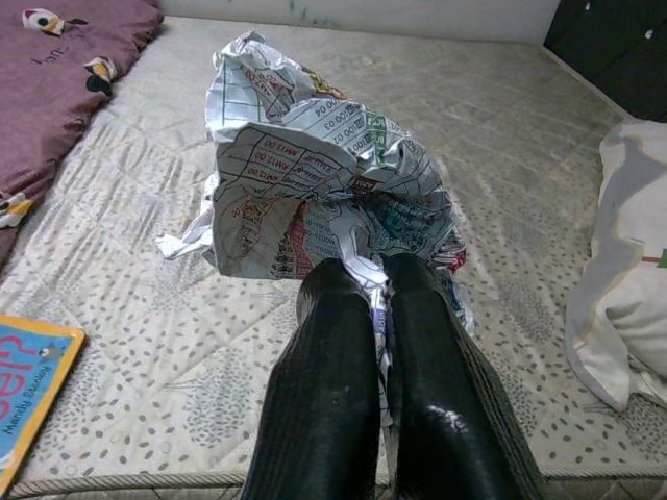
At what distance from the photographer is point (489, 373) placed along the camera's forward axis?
6.6 centimetres

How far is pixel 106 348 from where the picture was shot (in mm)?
455

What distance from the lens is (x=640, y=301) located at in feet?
1.448

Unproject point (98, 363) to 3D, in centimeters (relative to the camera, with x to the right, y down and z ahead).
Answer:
(-24.8, 11.9, 44.3)

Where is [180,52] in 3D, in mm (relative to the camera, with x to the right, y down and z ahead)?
(-386, -496, 1055)

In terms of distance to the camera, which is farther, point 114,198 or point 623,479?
point 114,198

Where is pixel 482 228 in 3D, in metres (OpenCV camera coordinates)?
(0.232, -0.032, 0.661)

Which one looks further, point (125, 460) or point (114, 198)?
point (114, 198)

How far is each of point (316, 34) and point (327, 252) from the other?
1.315 meters

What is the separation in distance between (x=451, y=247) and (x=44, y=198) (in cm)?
68.7

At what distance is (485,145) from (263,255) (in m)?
0.839

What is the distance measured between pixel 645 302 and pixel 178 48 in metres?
1.115

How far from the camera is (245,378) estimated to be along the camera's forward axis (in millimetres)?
442

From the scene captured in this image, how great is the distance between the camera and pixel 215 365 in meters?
0.450

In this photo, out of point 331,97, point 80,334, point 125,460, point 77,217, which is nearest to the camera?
point 331,97

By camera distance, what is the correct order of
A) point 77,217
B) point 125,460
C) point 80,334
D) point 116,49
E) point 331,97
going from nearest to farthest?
point 331,97 < point 125,460 < point 80,334 < point 77,217 < point 116,49

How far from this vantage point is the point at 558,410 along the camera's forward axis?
447mm

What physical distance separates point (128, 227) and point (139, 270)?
0.295 feet

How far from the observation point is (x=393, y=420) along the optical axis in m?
0.066

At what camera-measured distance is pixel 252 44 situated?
8.6 cm

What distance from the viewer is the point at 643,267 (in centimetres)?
46.4

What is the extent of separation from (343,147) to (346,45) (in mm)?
1264

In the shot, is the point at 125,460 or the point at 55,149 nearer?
the point at 125,460
